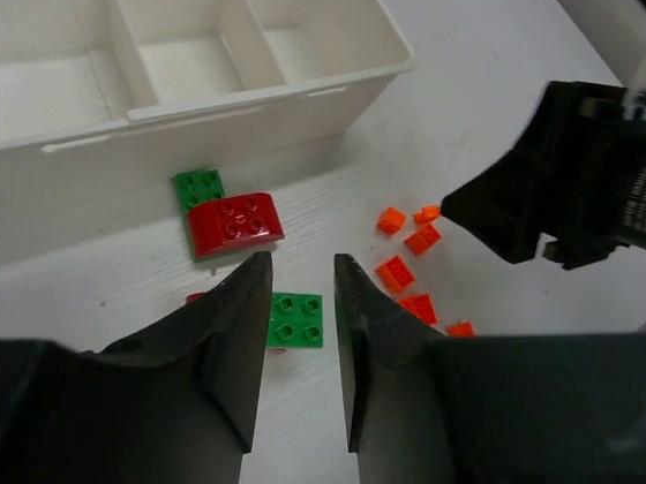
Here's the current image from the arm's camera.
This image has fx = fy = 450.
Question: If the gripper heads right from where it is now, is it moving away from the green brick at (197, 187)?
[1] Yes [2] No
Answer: [1]

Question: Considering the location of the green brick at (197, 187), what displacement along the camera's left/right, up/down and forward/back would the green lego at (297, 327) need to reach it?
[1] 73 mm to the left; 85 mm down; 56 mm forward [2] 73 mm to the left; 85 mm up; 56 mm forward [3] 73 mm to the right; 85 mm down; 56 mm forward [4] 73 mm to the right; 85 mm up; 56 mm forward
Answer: [2]

